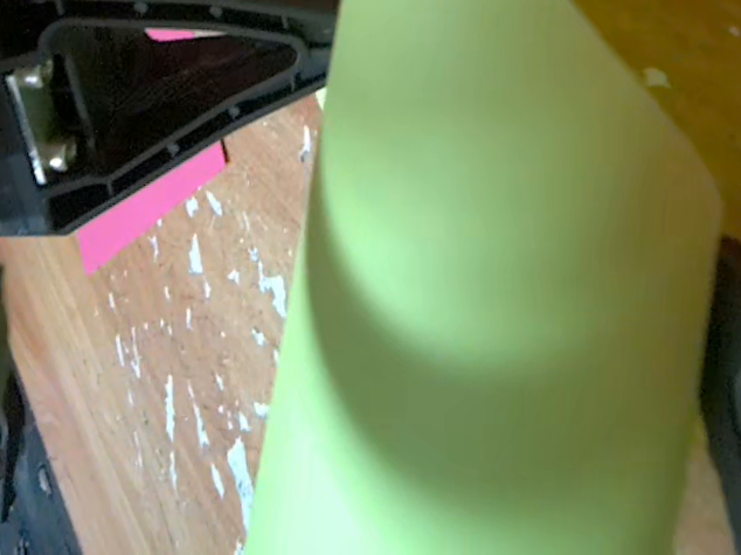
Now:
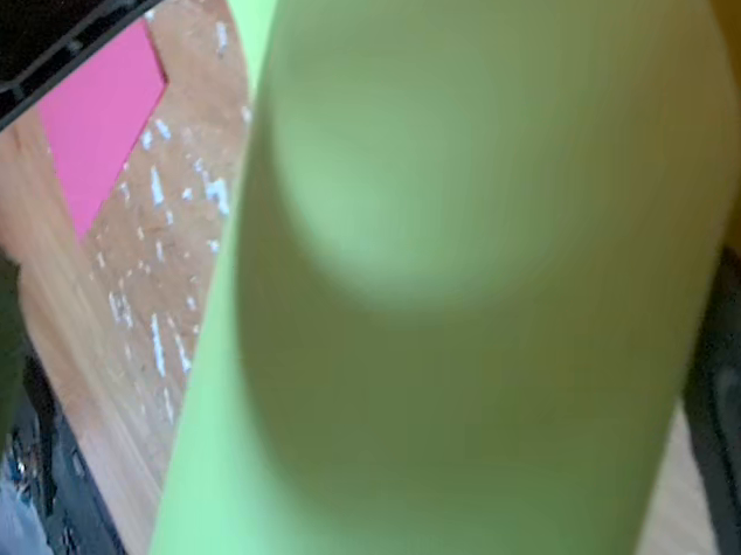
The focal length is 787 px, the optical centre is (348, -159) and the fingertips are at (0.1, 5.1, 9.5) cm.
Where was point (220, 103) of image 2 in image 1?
[291, 204]
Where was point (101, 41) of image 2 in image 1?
[200, 146]
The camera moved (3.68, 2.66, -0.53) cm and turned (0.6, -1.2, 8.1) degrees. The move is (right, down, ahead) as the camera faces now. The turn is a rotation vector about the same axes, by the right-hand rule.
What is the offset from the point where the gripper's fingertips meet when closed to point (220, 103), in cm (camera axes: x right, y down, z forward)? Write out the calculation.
Match in image 1: (291, 204)
Lens distortion: small
Without the rotation = (291, 204) rotated by (-0.6, 1.2, -8.1) degrees = (360, 217)
Disparity in x = 360 − 220 = 140 px
Pixels from centre = 360 − 348 = 12 px
Depth = (focal length × move right − pixels from centre × move ahead) / disparity = (787 × 3.68 − 12 × (-0.53)) / 140 = (2896.16 − (-6.36)) / 140 = 2902.52 / 140 = 20.7 cm
Right of the camera ≈ -3.4 cm
Down from the camera ≈ 6.5 cm
Offset = (right, down, depth) − fingertips = (-3.4, 6.5, 20.7) − (0.1, 5.1, 9.5) = (-3.5, 1.4, 11.2) cm
Is that point where the fingertips would close? no
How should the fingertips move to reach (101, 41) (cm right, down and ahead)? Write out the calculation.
Match in image 1: (200, 146)
Lens distortion: small
Without the rotation = (200, 146) rotated by (-0.6, 1.2, -8.1) degrees = (261, 171)
Disparity in x = 261 − 101 = 160 px
Pixels from centre = 261 − 348 = -87 px
Depth = (focal length × move right − pixels from centre × move ahead) / disparity = (787 × 3.68 − (-87) × (-0.53)) / 160 = (2896.16 − 46.11) / 160 = 2850.05 / 160 = 17.8 cm
Right of the camera ≈ -5.6 cm
Down from the camera ≈ 4.2 cm
Offset = (right, down, depth) − fingertips = (-5.6, 4.2, 17.8) − (0.1, 5.1, 9.5) = (-5.7, -0.9, 8.3) cm
Is that point where the fingertips would close? no
